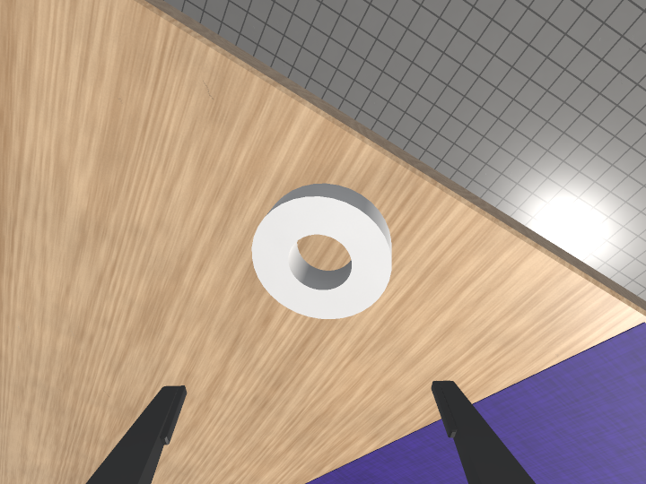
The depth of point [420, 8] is 0.641 m.
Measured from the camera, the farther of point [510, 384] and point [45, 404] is point [45, 404].
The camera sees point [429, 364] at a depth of 0.212 m.
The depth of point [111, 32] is 0.153 m.
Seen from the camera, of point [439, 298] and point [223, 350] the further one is point [223, 350].
